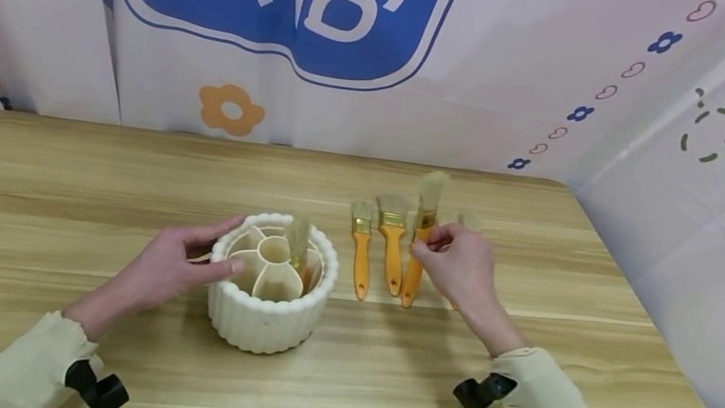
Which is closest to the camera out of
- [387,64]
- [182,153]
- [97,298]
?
[97,298]

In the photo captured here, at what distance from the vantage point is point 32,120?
605 millimetres

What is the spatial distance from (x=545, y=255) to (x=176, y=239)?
53.2 cm

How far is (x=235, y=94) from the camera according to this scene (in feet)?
2.035

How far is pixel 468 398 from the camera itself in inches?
17.79

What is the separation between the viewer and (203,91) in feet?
2.038

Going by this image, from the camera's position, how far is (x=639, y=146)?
0.752 meters

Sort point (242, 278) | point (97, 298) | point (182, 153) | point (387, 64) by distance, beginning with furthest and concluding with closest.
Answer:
1. point (182, 153)
2. point (387, 64)
3. point (242, 278)
4. point (97, 298)

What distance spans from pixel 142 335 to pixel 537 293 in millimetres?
499

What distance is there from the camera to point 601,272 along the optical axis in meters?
0.700

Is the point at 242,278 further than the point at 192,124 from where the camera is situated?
No

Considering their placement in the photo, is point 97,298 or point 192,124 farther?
point 192,124

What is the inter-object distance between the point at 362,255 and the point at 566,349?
0.272 m

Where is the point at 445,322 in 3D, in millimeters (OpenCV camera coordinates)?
(95, 157, 558)

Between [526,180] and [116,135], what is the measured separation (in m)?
0.688

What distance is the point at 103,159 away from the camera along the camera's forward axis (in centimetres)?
58.4

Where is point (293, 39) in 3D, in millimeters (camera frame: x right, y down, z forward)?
(-87, -233, 545)

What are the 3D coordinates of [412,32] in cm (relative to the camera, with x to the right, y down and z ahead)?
(5.8, -22.9, 53.4)

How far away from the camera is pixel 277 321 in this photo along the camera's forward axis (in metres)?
0.400

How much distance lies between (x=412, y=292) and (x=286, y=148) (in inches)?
12.65

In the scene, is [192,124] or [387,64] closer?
[387,64]

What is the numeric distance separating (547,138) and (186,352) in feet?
2.044

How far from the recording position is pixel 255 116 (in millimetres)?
656
